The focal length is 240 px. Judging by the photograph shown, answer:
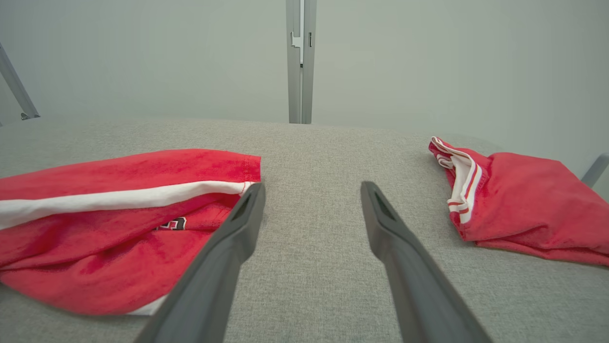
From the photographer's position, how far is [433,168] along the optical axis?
33.5 cm

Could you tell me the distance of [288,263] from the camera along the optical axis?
0.672 ft

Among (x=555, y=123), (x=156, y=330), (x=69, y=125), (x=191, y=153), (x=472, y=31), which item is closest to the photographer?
(x=156, y=330)

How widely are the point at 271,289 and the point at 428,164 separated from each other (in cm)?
27.8

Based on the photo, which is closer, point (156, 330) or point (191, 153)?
point (156, 330)

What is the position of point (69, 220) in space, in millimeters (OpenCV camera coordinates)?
(-184, 39, 179)

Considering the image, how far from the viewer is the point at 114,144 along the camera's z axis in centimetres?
35.9

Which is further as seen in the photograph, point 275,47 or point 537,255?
point 275,47

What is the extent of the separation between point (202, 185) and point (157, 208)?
3.8 centimetres

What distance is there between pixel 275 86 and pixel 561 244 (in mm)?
685

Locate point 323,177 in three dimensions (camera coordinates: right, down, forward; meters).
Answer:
(0.025, 0.008, 0.303)

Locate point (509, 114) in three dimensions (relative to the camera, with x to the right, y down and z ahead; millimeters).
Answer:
(610, -168, 691)

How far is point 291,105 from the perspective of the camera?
0.752 meters

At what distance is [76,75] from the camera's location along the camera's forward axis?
0.755 m

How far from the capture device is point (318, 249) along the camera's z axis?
0.216 metres

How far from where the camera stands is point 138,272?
0.169m

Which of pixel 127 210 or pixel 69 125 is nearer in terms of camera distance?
pixel 127 210

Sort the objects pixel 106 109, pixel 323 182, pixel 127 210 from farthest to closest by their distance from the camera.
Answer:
pixel 106 109, pixel 323 182, pixel 127 210

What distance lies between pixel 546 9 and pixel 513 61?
0.130m

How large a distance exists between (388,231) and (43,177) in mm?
283

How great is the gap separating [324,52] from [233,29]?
0.841 feet

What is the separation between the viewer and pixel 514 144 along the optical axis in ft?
2.425

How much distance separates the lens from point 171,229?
0.194 m
